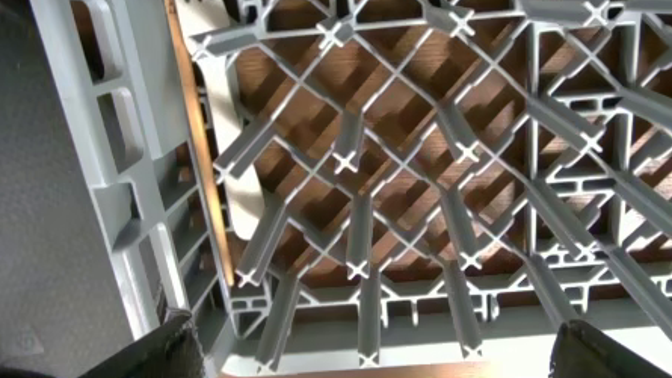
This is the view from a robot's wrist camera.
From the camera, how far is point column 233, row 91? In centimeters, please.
Around 28.4 cm.
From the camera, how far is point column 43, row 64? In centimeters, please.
Around 30.3 cm.
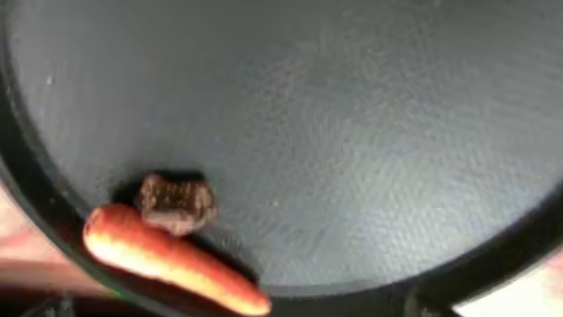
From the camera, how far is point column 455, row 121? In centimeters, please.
Around 28.4 cm.
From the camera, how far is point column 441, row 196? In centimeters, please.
Around 31.4 cm.
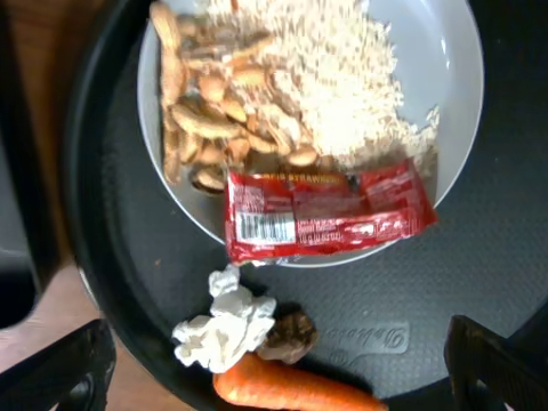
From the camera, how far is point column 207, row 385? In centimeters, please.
Around 24.6 cm.
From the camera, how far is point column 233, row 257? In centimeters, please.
Around 20.0 cm.
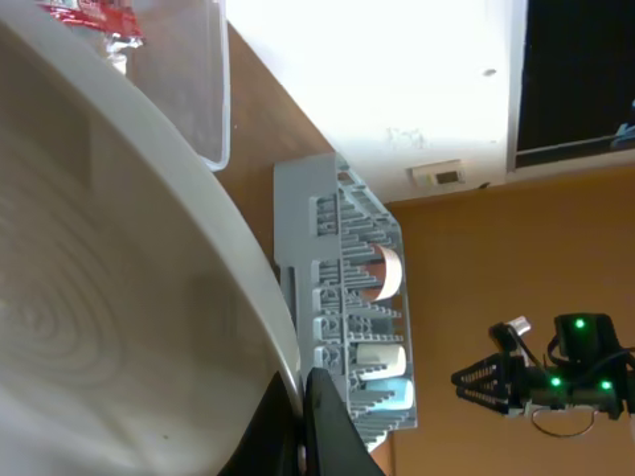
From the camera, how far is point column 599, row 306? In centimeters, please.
Around 103.5 cm.
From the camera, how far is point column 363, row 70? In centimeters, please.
Around 71.1 cm.
